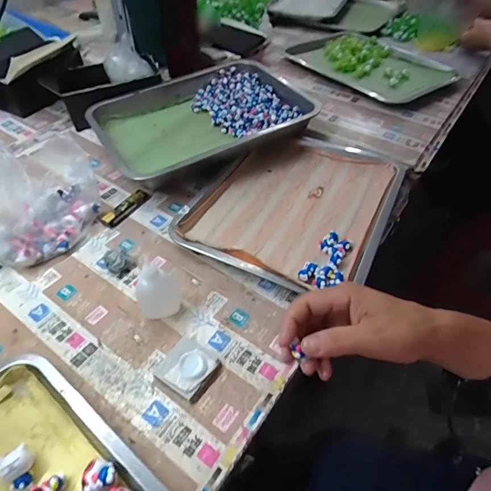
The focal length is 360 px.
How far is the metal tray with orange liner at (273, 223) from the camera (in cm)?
53.9
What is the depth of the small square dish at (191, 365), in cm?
37.1
